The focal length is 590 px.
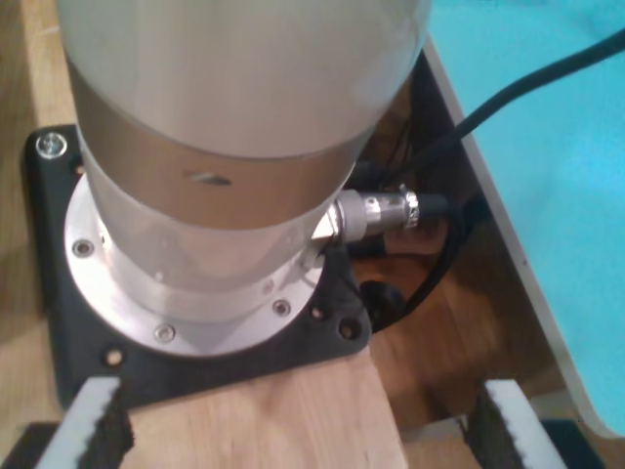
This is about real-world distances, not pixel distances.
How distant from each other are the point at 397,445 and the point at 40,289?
0.179 metres

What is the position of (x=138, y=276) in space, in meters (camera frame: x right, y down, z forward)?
(-0.070, 0.015, 0.239)

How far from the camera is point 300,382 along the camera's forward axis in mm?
281

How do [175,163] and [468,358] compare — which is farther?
[468,358]

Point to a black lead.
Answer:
[508,94]

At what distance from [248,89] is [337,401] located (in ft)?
0.632

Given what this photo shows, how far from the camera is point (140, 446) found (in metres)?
0.254

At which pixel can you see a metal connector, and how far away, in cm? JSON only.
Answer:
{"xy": [377, 215], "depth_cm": 28.1}

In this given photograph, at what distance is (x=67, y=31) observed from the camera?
13.5 cm

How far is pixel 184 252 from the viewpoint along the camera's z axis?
19.6cm

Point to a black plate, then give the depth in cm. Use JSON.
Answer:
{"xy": [332, 332], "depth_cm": 28.9}

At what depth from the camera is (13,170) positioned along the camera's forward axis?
29.1 cm

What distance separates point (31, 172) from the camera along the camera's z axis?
0.287 metres

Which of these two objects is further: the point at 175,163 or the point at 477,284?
the point at 477,284

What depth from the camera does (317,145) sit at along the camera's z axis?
14.5cm

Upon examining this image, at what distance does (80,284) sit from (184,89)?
162 millimetres

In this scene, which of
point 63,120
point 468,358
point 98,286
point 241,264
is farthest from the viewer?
point 468,358

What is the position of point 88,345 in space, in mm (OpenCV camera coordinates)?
(-98, 46, 260)

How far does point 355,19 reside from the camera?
11.7 centimetres

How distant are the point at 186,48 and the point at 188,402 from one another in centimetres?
18.7
